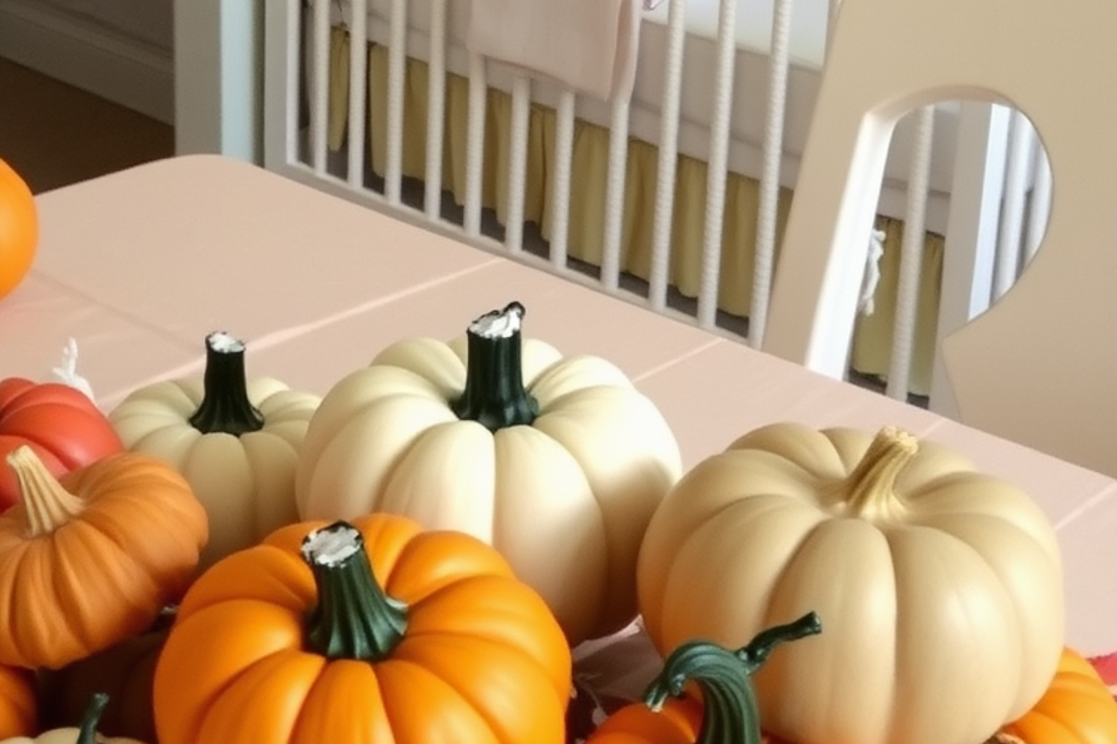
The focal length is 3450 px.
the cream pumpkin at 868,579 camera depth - 1.72 metres
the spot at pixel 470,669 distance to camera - 1.69 metres
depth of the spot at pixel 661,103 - 3.52 metres
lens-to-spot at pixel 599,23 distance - 3.49 metres
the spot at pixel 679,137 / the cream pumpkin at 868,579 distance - 1.82 metres
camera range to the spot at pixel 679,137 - 3.53 metres
